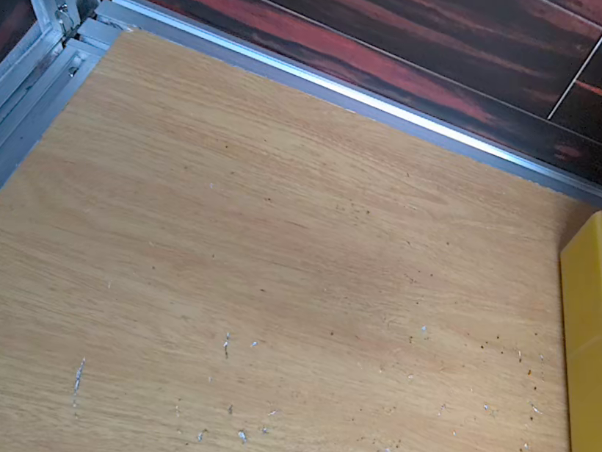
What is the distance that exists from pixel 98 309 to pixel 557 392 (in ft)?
1.154

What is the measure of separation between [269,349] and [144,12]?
32.8 centimetres

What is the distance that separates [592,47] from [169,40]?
38.8cm

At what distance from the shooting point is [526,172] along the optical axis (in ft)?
1.682

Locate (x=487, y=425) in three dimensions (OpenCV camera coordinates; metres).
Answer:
(0.143, 0.146, 0.352)

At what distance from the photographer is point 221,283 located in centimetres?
40.5

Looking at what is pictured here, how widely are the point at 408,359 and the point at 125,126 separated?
0.958ft

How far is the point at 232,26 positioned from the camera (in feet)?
1.740

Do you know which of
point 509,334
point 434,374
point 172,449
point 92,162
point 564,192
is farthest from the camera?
point 564,192

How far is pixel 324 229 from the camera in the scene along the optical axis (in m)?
0.440

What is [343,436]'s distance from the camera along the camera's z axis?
34.4cm

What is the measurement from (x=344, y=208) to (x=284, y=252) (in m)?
0.069

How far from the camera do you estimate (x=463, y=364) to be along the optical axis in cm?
37.9

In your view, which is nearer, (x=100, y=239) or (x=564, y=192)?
(x=100, y=239)

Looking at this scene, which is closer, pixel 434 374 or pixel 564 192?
pixel 434 374

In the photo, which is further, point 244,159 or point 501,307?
point 244,159

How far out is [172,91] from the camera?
0.504m

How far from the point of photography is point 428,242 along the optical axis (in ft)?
1.459

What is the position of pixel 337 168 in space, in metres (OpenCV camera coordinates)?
(0.037, -0.049, 0.480)

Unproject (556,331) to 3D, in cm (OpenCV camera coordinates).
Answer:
(23.0, 8.9, 40.2)

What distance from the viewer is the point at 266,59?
0.532 metres

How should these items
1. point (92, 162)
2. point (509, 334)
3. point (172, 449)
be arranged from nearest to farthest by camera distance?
point (172, 449) → point (509, 334) → point (92, 162)
